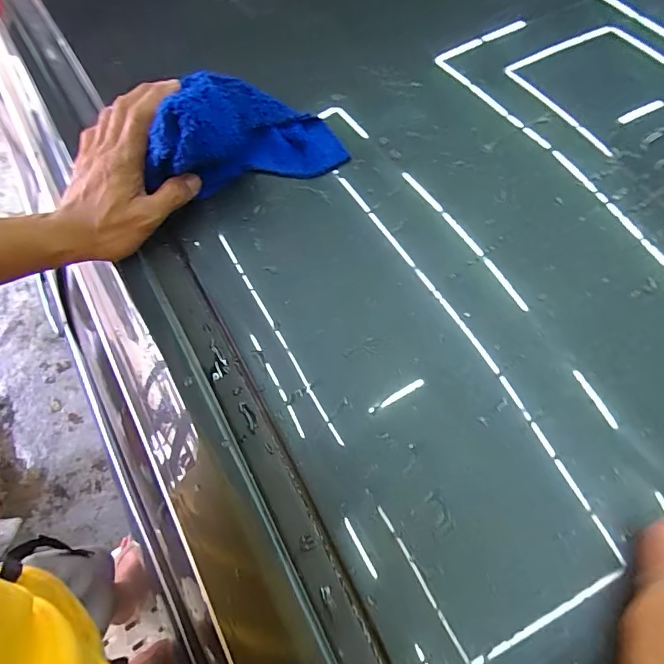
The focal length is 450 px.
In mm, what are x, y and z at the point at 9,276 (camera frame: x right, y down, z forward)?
(-283, -48, 396)

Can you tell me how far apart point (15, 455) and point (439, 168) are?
2071 mm

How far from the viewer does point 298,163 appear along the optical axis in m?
0.434

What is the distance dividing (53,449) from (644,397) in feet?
6.793

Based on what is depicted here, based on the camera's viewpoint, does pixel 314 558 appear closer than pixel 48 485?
Yes

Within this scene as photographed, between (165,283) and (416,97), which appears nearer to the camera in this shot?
(165,283)

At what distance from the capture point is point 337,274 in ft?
1.303

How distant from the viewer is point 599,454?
33.2 centimetres

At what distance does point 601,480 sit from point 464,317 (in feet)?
0.512

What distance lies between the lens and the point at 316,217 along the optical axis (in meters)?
0.421

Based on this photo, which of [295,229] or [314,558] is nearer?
[314,558]

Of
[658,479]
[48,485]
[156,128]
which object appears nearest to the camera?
[658,479]

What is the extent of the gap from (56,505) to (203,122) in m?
1.847

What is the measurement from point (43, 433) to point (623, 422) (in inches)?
83.21

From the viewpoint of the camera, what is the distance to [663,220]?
38.7 centimetres

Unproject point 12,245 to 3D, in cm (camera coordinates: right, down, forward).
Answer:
(-26.6, -7.2, 37.6)

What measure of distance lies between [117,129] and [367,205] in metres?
0.231

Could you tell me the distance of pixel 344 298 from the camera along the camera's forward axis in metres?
0.391

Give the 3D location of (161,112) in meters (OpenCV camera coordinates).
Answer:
(-0.140, -0.181, 0.374)

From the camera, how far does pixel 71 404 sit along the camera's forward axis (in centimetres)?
190.8

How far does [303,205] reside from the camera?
16.70 inches

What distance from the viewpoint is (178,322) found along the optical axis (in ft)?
1.313

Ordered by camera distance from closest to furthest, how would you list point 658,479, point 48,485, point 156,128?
point 658,479
point 156,128
point 48,485
